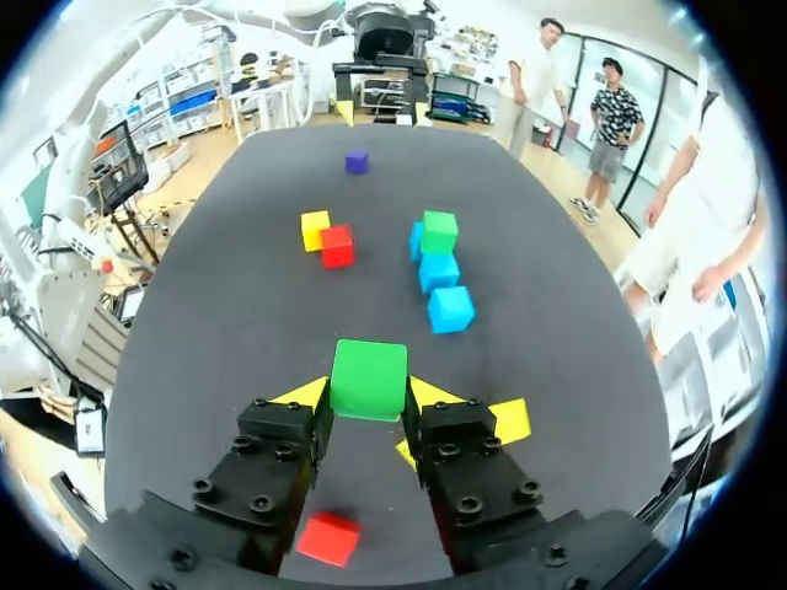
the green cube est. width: 0.029 m
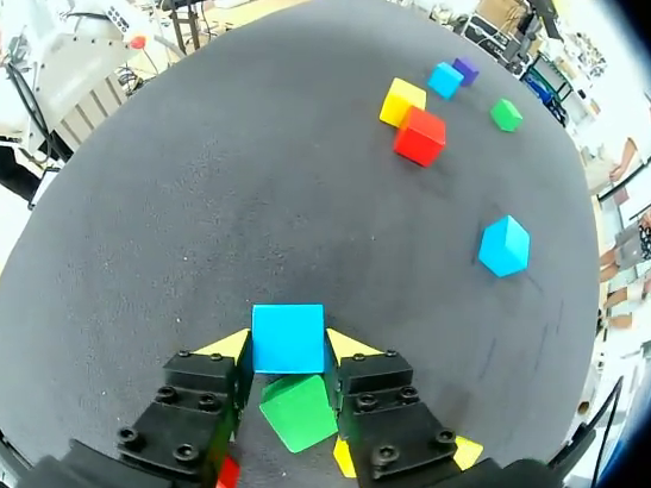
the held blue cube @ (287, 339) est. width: 0.030 m
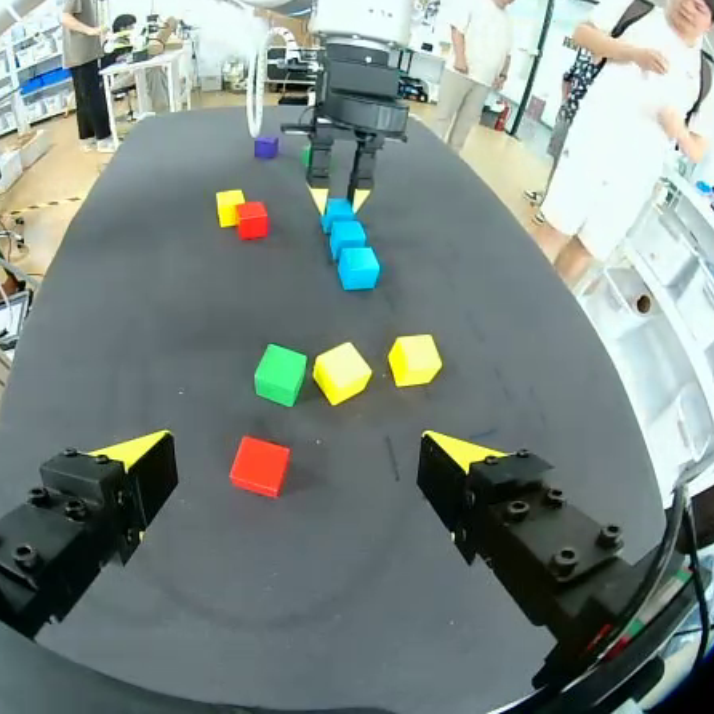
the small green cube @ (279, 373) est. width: 0.033 m
